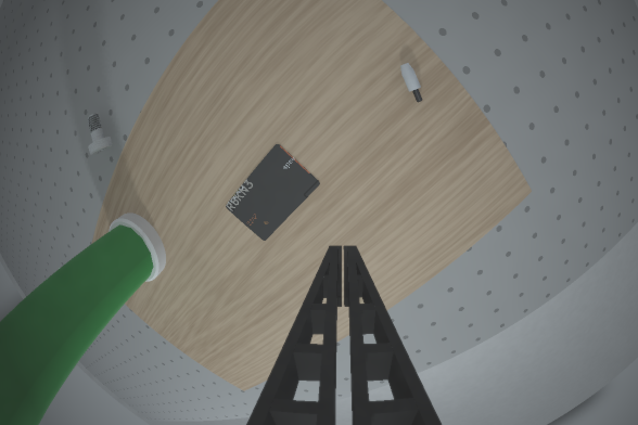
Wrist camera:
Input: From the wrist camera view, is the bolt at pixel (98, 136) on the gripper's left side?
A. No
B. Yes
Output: B. Yes
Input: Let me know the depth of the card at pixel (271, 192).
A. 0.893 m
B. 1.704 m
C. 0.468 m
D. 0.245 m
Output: D. 0.245 m
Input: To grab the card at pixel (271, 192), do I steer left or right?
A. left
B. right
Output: A. left
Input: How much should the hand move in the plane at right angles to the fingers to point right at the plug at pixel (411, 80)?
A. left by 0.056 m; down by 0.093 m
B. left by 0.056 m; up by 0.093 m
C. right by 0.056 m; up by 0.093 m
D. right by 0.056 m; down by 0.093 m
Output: C. right by 0.056 m; up by 0.093 m
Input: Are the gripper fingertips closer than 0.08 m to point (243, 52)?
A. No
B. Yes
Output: A. No
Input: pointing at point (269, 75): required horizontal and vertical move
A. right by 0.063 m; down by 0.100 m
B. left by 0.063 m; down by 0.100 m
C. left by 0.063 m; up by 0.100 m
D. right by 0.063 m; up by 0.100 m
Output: C. left by 0.063 m; up by 0.100 m
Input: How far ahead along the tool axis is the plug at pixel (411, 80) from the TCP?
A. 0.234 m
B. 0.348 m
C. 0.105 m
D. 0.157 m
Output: C. 0.105 m
